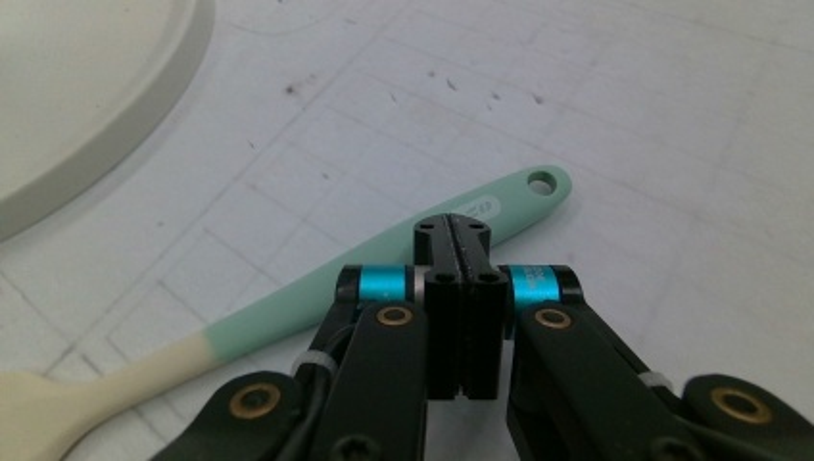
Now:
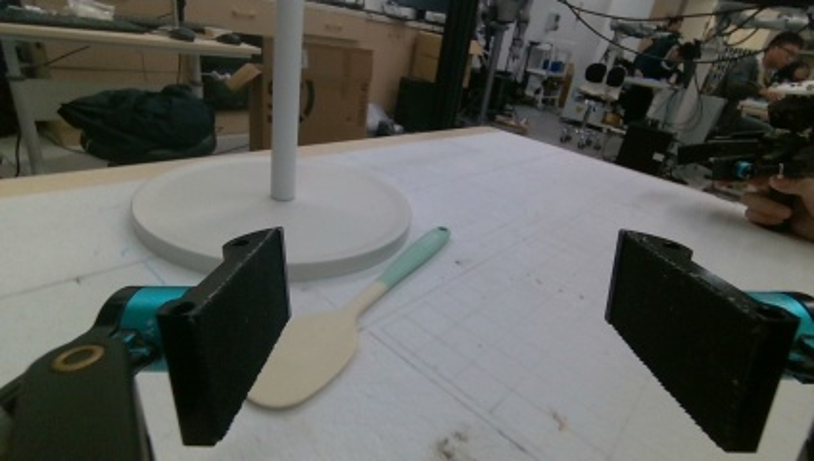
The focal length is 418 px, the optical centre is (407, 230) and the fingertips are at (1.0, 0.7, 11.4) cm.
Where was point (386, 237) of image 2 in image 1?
[152, 65]
